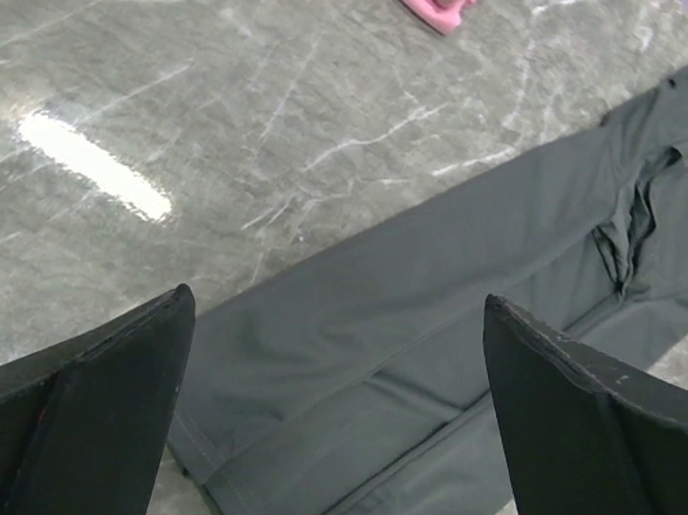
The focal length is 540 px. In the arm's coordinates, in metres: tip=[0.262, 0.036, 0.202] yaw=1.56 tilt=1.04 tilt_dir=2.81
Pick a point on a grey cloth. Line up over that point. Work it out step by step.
Grey cloth: at (335, 429)
Spot straight below the gripper: (196, 291)
Gap right in the picture ≈ 0.092 m
Gap up in the picture ≈ -0.091 m
Picture right, in the arm's axes = (cos(yaw), sin(yaw)) = (cos(1.56), sin(1.56)) = (0.011, 1.000)
Picture up, in the arm's axes = (-sin(yaw), cos(yaw)) = (-1.000, 0.011)
Move = gap right × picture right + gap up × picture up = 0.092 × (0.011, 1.000) + (-0.091) × (-1.000, 0.011) = (0.092, 0.091) m
New position = tip + move = (0.262, 0.036) + (0.092, 0.091) = (0.354, 0.127) m
Length of the move = √(0.092² + 0.091²) = 0.129 m
Lined up before the move (within 0.02 m)? 0.129 ≥ 0.02, so no
